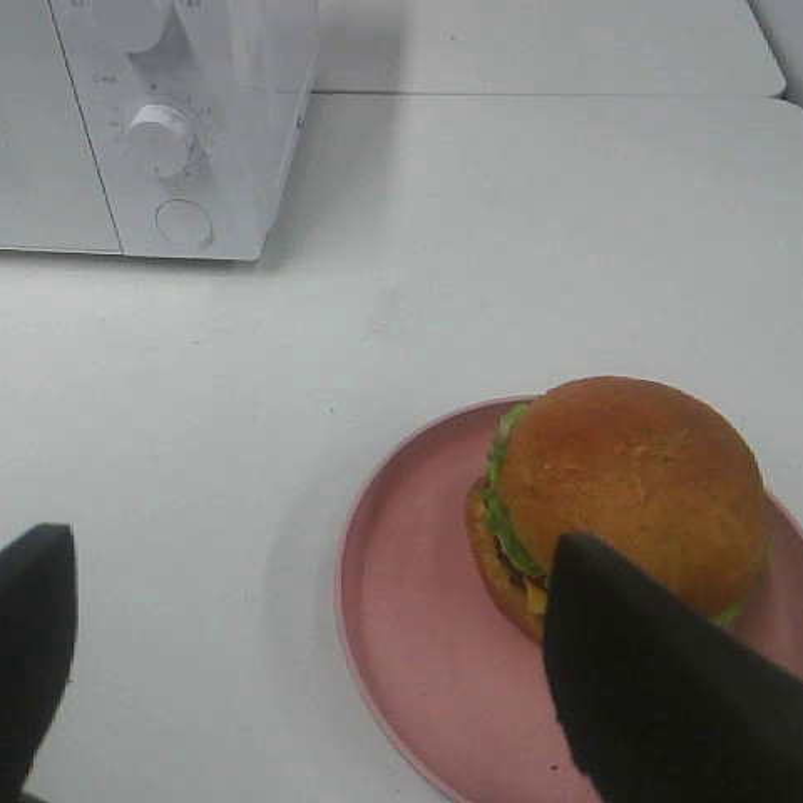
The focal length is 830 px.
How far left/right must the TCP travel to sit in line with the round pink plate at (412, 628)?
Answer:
1.8 inches right
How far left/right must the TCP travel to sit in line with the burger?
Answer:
4.5 inches right
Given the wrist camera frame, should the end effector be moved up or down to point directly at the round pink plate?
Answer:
Down
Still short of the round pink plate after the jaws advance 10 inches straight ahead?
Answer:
No
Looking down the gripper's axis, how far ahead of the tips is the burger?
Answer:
Roughly 6.5 inches
